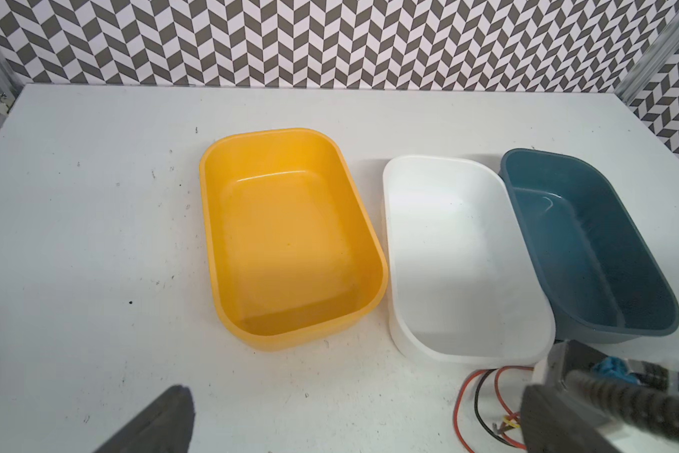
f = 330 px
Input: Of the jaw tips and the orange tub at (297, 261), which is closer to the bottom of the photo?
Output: The jaw tips are nearer the bottom of the photo than the orange tub at (297, 261).
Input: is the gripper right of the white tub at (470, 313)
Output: No.
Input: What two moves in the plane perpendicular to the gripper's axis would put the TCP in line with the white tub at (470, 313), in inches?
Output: The sideways and vertical offset from the gripper's axis to the white tub at (470, 313) is 5.8 inches to the right and 7.6 inches down.
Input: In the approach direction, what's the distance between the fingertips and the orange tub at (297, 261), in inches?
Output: Around 10.8 inches to go.
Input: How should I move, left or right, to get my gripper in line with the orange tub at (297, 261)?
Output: From what I can see, left.
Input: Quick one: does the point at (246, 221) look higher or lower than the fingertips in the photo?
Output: In the photo, the point at (246, 221) appears higher than the fingertips.
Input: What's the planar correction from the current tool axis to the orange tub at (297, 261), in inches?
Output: You'd move 2.3 inches to the left and 5.6 inches down.
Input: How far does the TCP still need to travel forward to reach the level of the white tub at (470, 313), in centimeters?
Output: 24.7 centimeters.
